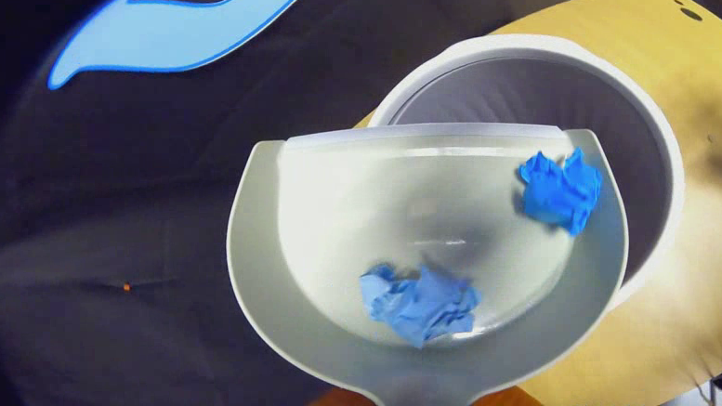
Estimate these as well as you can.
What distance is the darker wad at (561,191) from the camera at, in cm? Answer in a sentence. I'd estimate 11.8 centimeters.
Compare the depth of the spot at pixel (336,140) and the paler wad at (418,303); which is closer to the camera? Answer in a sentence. The paler wad at (418,303) is closest.
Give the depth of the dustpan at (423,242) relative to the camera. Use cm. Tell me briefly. 14.3 centimeters or so.
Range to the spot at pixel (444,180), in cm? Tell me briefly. 14.6 centimeters.
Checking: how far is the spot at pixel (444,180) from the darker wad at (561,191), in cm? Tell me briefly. roughly 5.9 centimeters
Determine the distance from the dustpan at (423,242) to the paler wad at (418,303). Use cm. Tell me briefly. Just about 3.5 centimeters.
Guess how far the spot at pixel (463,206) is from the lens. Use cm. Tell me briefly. Around 14.2 centimeters.
